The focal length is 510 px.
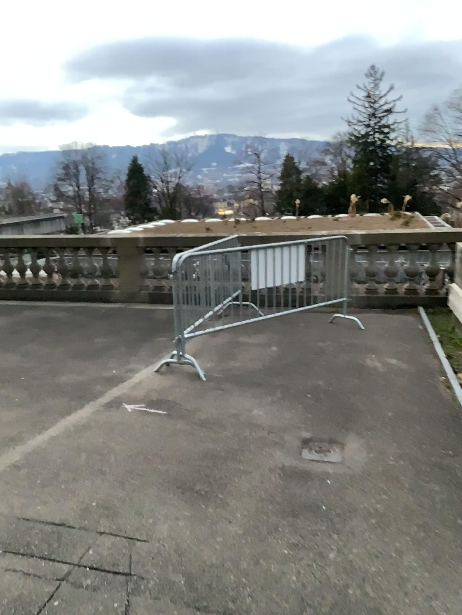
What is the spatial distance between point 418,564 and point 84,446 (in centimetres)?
215

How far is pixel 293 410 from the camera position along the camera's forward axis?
3.95 metres

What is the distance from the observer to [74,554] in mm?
2385

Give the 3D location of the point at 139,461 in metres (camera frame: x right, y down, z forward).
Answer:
(-0.57, 1.01, 3.22)

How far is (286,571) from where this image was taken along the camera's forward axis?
2268mm

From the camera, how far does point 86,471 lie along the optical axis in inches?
122

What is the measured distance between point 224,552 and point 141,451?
3.65 feet

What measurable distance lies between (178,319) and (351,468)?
93.1 inches

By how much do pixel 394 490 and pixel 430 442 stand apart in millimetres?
661

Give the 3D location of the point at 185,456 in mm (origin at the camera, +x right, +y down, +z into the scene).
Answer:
(-286, 998, 3279)

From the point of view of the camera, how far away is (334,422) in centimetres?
373

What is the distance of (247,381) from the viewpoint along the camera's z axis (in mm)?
4543

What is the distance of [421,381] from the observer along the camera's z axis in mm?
4395

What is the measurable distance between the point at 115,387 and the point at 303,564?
2604 mm

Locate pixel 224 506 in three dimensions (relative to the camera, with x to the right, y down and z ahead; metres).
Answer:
(-0.03, 1.11, 2.74)

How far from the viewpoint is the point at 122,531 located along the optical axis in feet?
8.36

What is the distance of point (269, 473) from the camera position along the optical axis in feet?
10.1
